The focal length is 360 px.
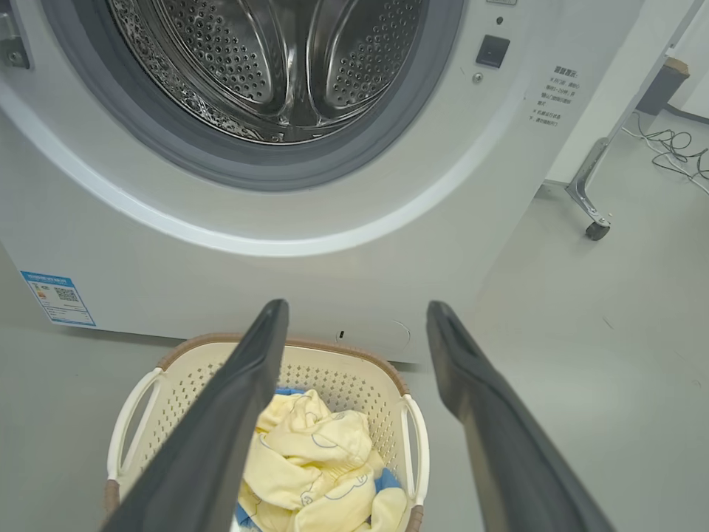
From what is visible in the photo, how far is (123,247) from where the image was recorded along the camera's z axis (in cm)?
40.6

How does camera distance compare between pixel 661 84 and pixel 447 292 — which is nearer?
pixel 447 292

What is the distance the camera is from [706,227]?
1.23 meters

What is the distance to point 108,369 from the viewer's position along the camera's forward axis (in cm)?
50.8

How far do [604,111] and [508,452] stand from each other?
1182mm

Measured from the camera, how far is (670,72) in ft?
7.43

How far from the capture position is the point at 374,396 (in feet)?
1.48

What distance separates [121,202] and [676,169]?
2.17m

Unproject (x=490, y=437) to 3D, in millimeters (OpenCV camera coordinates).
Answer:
(26, 32, 69)

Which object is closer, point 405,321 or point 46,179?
point 46,179

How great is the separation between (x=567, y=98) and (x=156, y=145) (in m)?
0.36

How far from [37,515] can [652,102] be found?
341.7 cm

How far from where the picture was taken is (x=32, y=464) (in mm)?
412

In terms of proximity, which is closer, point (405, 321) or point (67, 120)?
point (67, 120)

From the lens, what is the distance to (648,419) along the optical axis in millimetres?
620

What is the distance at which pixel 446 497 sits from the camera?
0.47 meters

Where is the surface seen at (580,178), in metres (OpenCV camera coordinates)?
(0.682, -0.264, 1.081)
